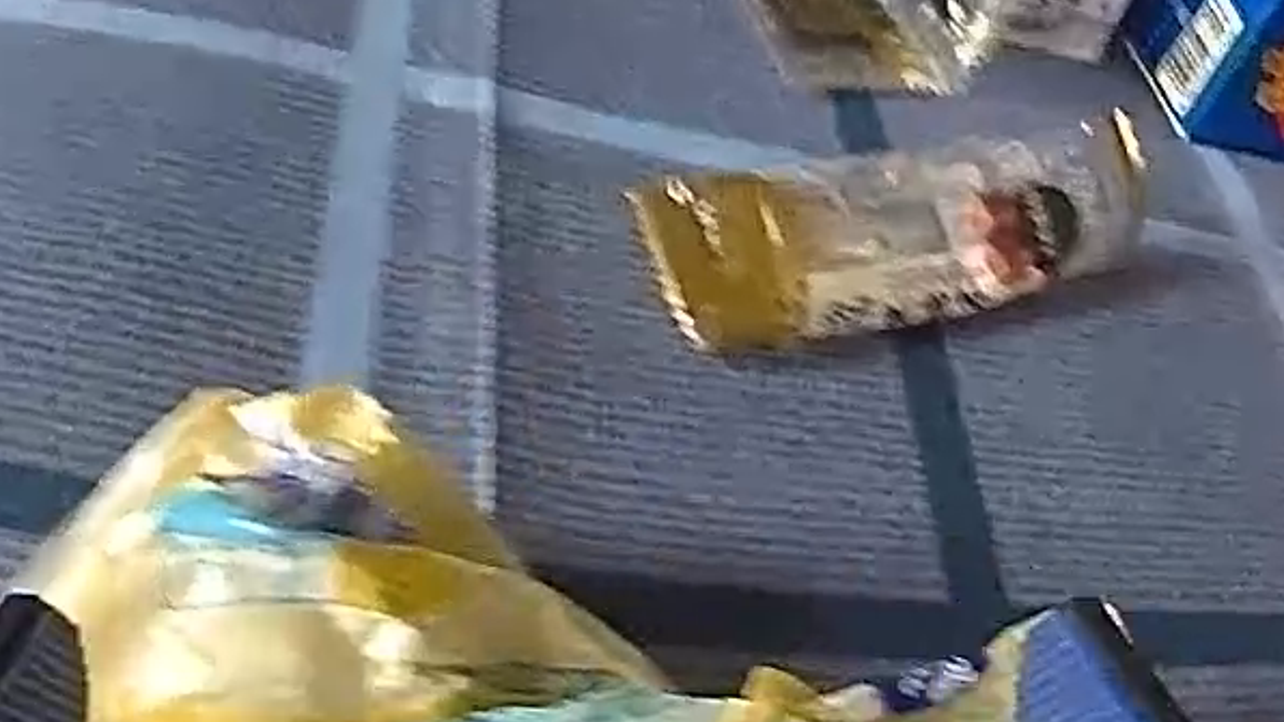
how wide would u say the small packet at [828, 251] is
1.3 in or so.
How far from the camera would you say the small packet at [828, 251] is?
9.0 in.
